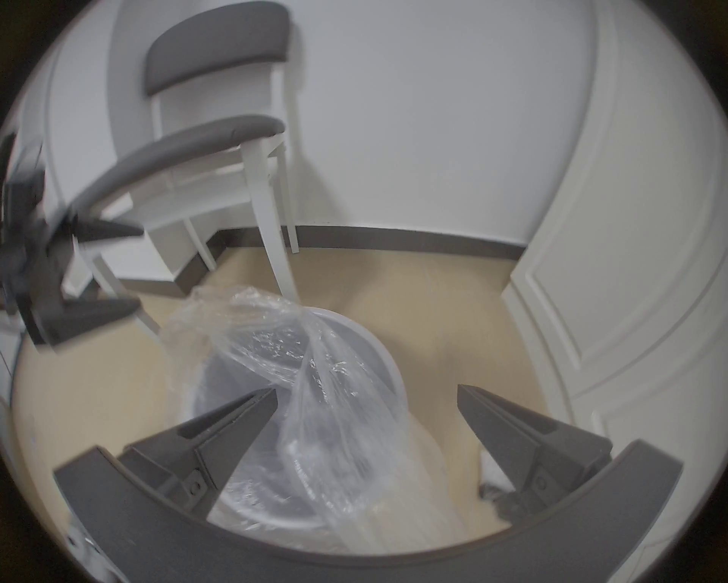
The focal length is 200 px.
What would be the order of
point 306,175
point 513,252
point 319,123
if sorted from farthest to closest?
point 513,252
point 306,175
point 319,123

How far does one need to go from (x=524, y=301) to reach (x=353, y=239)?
59.7 cm

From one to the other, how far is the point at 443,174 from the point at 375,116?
0.851 feet

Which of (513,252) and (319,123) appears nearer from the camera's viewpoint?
(319,123)

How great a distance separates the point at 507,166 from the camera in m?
0.470

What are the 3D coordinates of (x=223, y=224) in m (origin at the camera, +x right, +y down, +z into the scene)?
(-0.545, -0.263, 0.638)

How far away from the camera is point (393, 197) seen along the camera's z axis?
0.586m

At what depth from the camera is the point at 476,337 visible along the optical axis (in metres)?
0.489

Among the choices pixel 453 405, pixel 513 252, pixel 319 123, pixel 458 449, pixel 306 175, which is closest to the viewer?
pixel 458 449

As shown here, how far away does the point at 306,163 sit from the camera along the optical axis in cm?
50.7

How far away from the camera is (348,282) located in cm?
61.1

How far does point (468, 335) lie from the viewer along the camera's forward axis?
0.493 m

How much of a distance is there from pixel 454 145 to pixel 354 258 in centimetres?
48.2

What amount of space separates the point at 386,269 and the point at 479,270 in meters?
0.367

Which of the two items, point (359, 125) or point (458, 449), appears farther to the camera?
point (359, 125)

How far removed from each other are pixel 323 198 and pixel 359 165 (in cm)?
15.6

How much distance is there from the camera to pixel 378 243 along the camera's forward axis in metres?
0.710

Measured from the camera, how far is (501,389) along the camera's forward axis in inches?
15.24

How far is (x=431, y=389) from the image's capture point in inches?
15.62

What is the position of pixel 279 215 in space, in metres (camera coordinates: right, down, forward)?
(-0.296, -0.268, 0.628)

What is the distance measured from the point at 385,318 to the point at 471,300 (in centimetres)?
29.6

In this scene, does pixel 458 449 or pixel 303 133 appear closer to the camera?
pixel 458 449

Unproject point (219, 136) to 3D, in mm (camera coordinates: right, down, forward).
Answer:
(-140, -150, 130)
